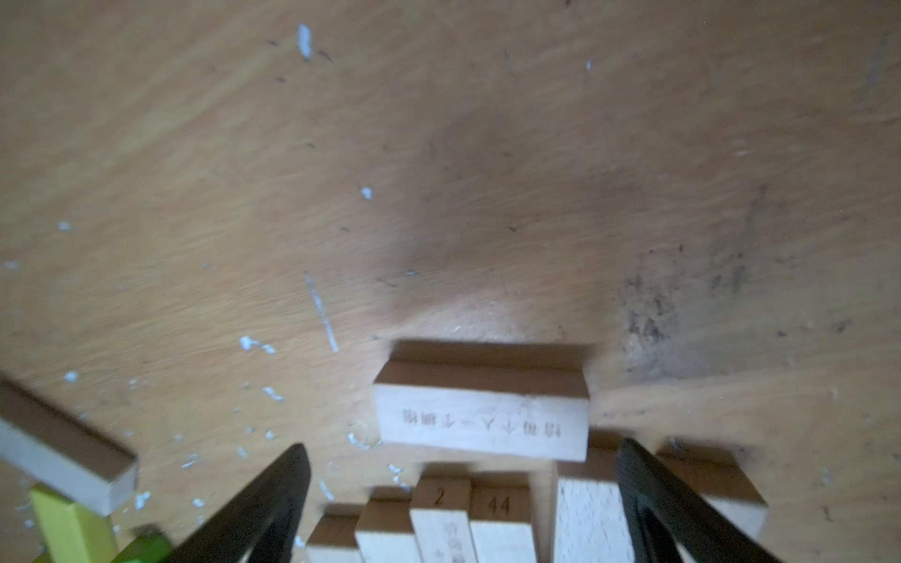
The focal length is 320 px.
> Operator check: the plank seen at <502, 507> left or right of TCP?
Looks like right.
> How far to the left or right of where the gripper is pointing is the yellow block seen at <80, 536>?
22.3 centimetres to the left or so.
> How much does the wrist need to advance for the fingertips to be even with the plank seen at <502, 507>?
Still 1.1 centimetres.
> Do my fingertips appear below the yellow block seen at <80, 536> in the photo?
No.
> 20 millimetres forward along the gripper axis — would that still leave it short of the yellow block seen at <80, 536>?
yes
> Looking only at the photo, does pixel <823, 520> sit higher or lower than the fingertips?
Pixel <823, 520> is lower in the photo.
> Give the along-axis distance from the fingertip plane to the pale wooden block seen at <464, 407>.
1.5 centimetres.
